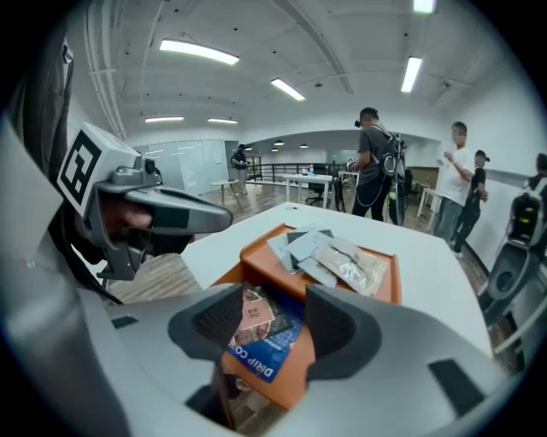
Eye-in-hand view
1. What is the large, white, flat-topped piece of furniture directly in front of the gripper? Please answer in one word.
Table
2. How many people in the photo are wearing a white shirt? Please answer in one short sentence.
One person is wearing a white shirt.
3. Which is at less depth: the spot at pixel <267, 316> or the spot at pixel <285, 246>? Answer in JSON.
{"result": "spot at pixel <267, 316>"}
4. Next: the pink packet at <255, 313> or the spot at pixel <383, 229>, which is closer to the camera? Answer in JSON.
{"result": "pink packet at <255, 313>"}
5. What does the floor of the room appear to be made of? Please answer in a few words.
Wood or wood-effect planks
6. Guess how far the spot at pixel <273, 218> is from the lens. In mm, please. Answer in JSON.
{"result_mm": 549}
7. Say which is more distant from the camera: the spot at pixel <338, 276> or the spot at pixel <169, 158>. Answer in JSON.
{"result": "spot at pixel <169, 158>"}
